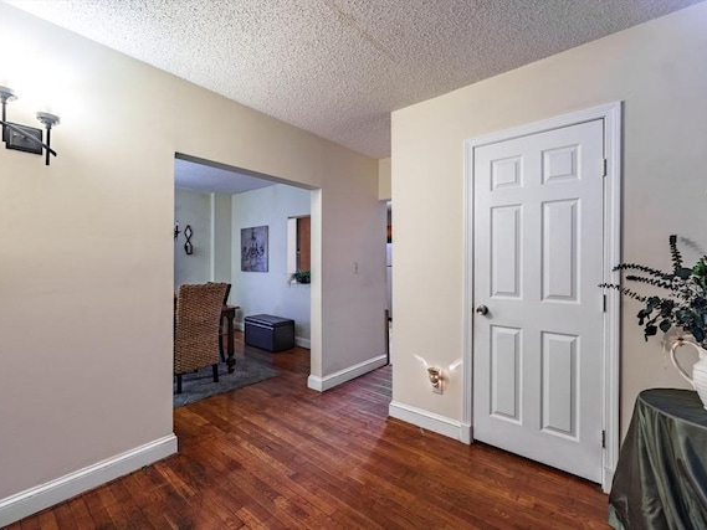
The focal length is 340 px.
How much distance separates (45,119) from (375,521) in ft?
8.31

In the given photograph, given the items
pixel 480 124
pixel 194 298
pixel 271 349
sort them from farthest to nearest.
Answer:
pixel 271 349 > pixel 194 298 > pixel 480 124

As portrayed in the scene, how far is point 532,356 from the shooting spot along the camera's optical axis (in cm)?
209

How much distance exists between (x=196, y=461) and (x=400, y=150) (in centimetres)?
262

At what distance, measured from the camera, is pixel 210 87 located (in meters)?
2.36

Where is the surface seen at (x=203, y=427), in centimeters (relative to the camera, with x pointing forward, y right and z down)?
(253, -114, 123)

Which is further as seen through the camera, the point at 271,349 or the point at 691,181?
the point at 271,349

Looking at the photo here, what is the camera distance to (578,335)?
1934 mm

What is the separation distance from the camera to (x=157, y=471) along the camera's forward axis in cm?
201

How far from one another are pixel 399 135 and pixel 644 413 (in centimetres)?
227

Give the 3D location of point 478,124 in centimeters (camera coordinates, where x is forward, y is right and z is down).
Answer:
(230, 85, -96)

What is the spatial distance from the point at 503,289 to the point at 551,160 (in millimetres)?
827

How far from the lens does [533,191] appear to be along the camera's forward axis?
2058 mm

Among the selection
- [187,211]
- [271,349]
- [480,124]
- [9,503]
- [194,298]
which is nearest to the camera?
[9,503]

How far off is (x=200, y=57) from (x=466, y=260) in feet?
6.93

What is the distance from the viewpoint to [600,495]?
178cm

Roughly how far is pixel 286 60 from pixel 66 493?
2.70m

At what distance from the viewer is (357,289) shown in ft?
12.3

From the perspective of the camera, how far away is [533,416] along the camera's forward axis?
208 centimetres

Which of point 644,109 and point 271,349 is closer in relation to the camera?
point 644,109

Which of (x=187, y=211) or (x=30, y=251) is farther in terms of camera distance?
(x=187, y=211)

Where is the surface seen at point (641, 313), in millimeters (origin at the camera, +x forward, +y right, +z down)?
(1466, 1246, 209)

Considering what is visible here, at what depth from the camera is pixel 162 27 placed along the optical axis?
1.76m
